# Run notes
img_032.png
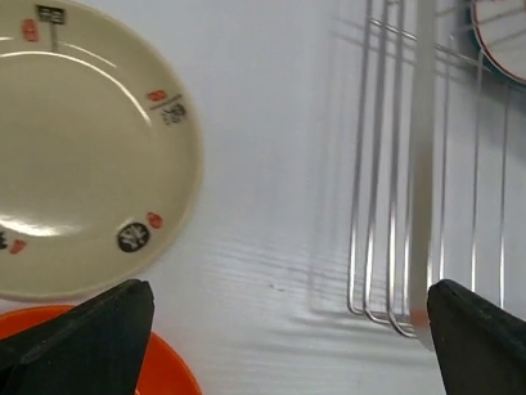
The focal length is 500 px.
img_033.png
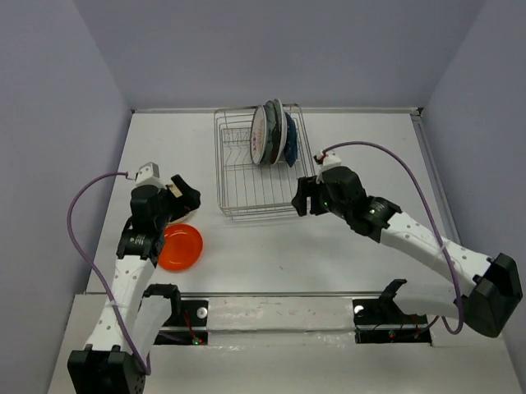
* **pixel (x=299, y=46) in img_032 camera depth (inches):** 13
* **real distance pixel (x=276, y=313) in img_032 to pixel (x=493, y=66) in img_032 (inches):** 9
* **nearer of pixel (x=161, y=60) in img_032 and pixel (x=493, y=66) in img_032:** pixel (x=161, y=60) in img_032
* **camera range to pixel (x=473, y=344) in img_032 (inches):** 4
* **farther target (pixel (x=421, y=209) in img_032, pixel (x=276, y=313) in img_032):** pixel (x=276, y=313) in img_032
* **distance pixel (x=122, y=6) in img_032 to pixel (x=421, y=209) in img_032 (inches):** 8
